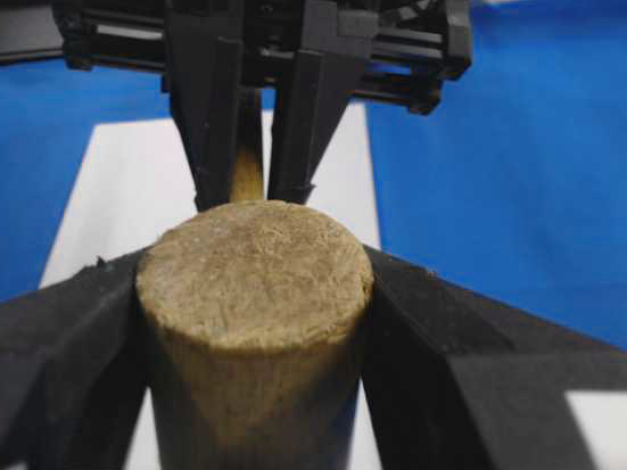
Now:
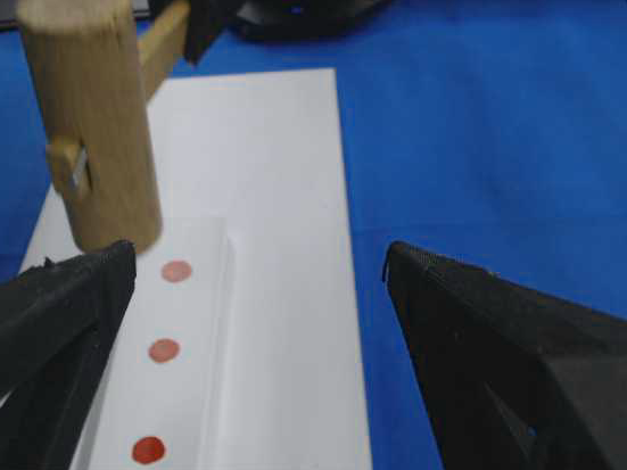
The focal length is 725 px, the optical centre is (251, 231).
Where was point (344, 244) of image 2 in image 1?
hidden
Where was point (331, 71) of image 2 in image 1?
[364, 107]
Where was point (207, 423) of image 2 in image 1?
out of view
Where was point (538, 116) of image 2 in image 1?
[598, 159]
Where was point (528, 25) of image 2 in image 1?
[579, 52]
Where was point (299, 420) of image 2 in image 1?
out of view
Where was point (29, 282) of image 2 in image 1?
on the gripper
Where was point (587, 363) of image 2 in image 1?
on the gripper
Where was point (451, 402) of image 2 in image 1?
on the gripper
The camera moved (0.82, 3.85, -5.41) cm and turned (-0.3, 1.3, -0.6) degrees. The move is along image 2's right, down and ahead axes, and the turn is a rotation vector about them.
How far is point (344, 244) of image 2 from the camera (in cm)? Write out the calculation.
Match in image 1: hidden, so can't triangulate
Depth ≈ 47.6 cm
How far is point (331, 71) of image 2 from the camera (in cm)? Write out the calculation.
Match in image 1: (364, 107)
Lens distortion: small
Corrected for the turn = (364, 107) rotated by (0.3, -1.3, 0.6) degrees = (349, 105)
Parallax in y = 105 - 71 = 34 px
Pixels from centre = 105 - 231 = -126 px
Depth = (focal length * move down - pixels from centre * move ahead) / parallax = (725 * 3.85 - (-126) * (-5.41)) / 34 = (2791.25 - 681.66) / 34 = 2109.59 / 34 = 62.0 cm
